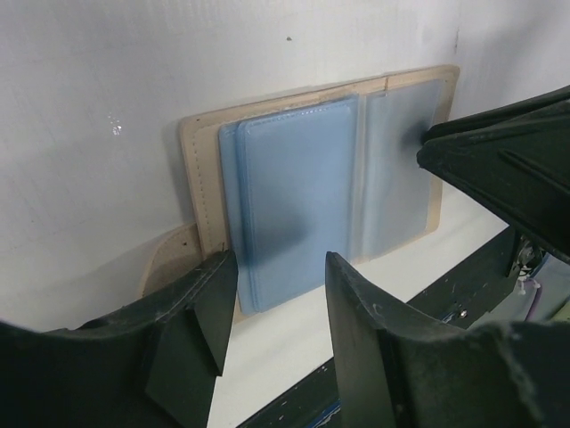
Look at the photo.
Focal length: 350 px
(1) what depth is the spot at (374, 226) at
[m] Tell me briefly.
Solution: Roughly 0.204 meters from the viewpoint.
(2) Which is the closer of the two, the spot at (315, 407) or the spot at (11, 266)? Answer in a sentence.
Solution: The closer one is the spot at (11, 266).
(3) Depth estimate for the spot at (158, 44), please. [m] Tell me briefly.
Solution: Maybe 0.104 meters.
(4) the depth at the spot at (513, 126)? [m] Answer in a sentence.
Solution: The spot at (513, 126) sits about 0.148 meters away.
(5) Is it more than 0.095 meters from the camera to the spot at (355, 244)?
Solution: yep
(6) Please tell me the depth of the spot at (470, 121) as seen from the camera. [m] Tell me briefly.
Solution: Estimated at 0.182 meters.
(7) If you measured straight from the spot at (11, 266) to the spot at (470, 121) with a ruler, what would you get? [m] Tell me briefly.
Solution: Around 0.207 meters, point to point.
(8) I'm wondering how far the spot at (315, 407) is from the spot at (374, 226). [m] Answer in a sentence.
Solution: It comes to 0.159 meters.
